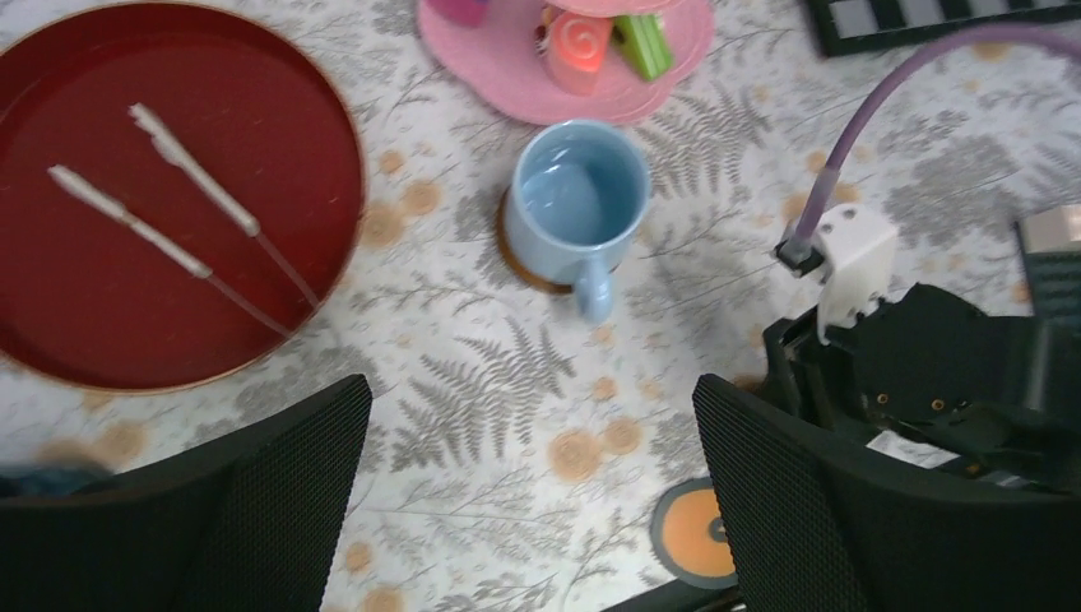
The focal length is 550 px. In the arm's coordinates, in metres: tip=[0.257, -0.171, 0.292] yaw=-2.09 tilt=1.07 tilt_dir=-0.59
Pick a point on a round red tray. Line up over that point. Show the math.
Round red tray: at (75, 293)
Going straight down, the gripper lands at: (495, 405)
Offset right in the image ≈ -0.310 m
Offset up in the image ≈ 0.079 m
Image right, in the arm's axes = (cos(yaw), sin(yaw)) = (cos(-2.09), sin(-2.09)) = (-0.496, -0.868)
Image up, in the arm's axes = (-sin(yaw), cos(yaw)) = (0.868, -0.496)
Move = offset right × image right + offset up × image up = -0.310 × (-0.496, -0.868) + 0.079 × (0.868, -0.496) = (0.222, 0.230) m
Target = tip + move = (0.257, -0.171) + (0.222, 0.230) = (0.479, 0.059) m
Distance to move = √(0.222² + 0.230²) = 0.320 m
Lined up to begin with (within 0.02 m)? 0.320 ≥ 0.02, so no
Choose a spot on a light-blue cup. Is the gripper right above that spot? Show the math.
Light-blue cup: at (575, 198)
Going straight down, the gripper lands at: (495, 405)
Offset right in the image ≈ 0.061 m
Offset up in the image ≈ 0.164 m
Image right, in the arm's axes = (cos(yaw), sin(yaw)) = (cos(-2.09), sin(-2.09)) = (-0.496, -0.868)
Image up, in the arm's axes = (-sin(yaw), cos(yaw)) = (0.868, -0.496)
Move = offset right × image right + offset up × image up = 0.061 × (-0.496, -0.868) + 0.164 × (0.868, -0.496) = (0.112, -0.134) m
Target = tip + move = (0.257, -0.171) + (0.112, -0.134) = (0.369, -0.305) m
Distance to move = √(0.112² + (-0.134)²) = 0.175 m
Lined up (within 0.02 m)? 0.175 ≥ 0.02, so no
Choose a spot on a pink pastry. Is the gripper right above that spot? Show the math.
Pink pastry: at (581, 45)
Going straight down, the gripper lands at: (495, 405)
Offset right in the image ≈ 0.063 m
Offset up in the image ≈ 0.286 m
Image right, in the arm's axes = (cos(yaw), sin(yaw)) = (cos(-2.09), sin(-2.09)) = (-0.496, -0.868)
Image up, in the arm's axes = (-sin(yaw), cos(yaw)) = (0.868, -0.496)
Move = offset right × image right + offset up × image up = 0.063 × (-0.496, -0.868) + 0.286 × (0.868, -0.496) = (0.217, -0.197) m
Target = tip + move = (0.257, -0.171) + (0.217, -0.197) = (0.474, -0.368) m
Distance to move = √(0.217² + (-0.197)²) = 0.293 m
Lined up (within 0.02 m)? 0.293 ≥ 0.02, so no
